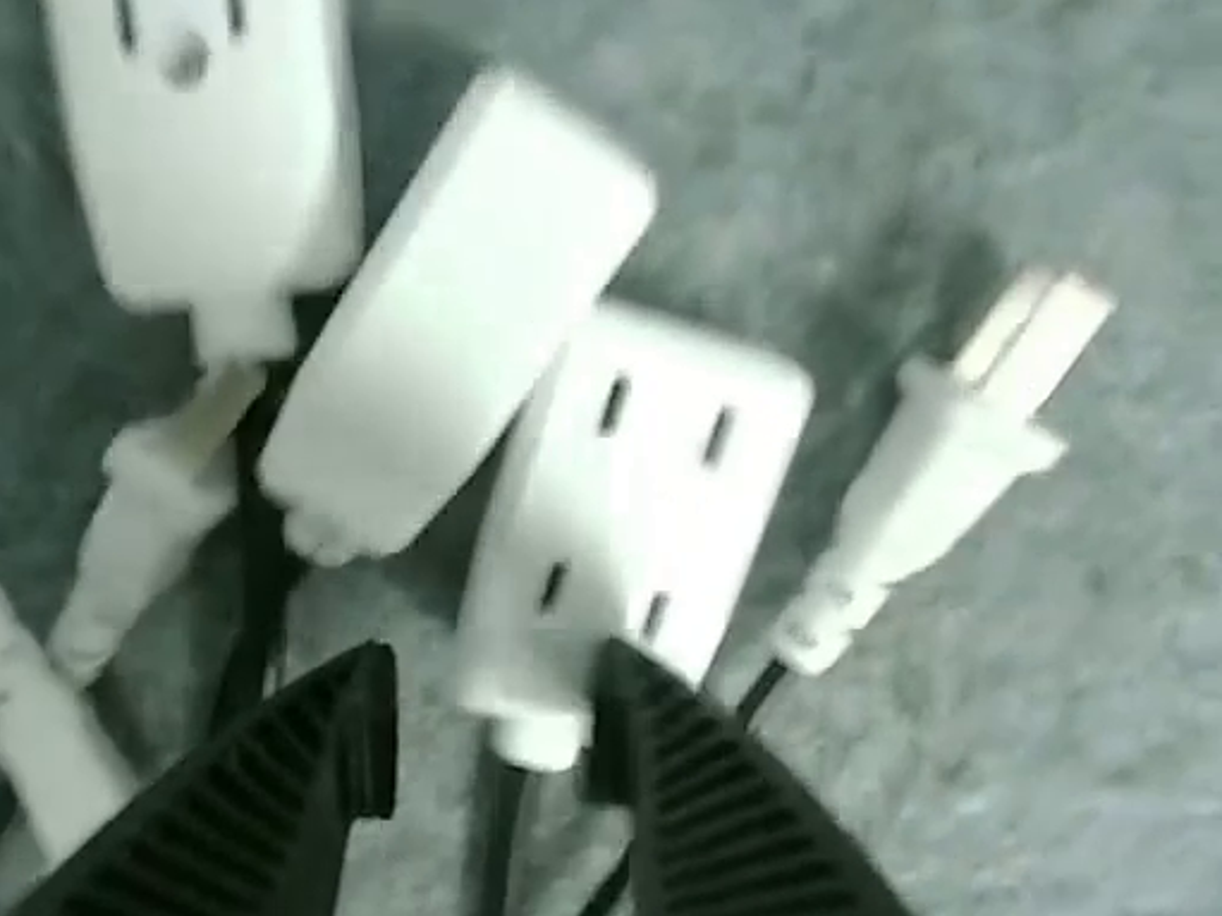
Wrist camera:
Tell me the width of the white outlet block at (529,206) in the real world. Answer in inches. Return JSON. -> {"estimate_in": 1}
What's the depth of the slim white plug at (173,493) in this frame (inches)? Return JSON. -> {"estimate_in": 5}
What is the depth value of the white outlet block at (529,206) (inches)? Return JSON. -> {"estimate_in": 5}
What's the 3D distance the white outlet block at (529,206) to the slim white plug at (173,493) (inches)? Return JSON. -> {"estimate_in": 2}
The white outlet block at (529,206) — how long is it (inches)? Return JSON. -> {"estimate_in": 2}
